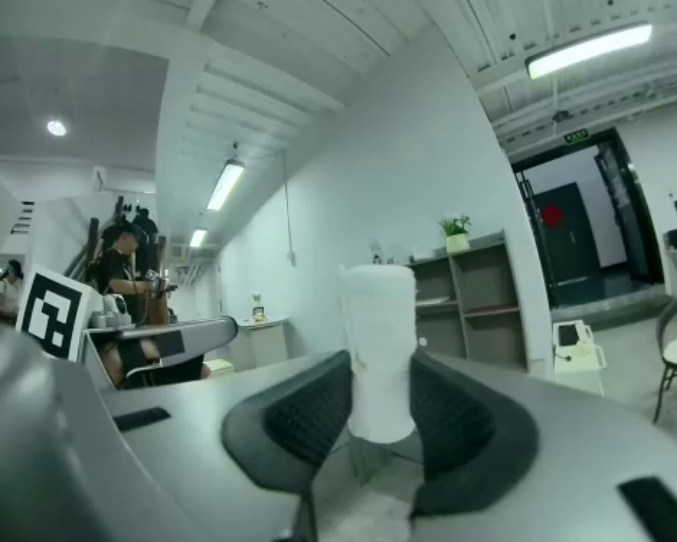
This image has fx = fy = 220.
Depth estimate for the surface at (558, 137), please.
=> Approximately 1635 millimetres.
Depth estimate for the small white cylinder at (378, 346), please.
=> Approximately 102 millimetres.
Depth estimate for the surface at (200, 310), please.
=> Approximately 4639 millimetres.
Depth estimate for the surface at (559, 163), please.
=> Approximately 2166 millimetres.
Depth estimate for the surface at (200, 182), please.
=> Approximately 2686 millimetres.
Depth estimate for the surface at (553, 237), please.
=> Approximately 2475 millimetres.
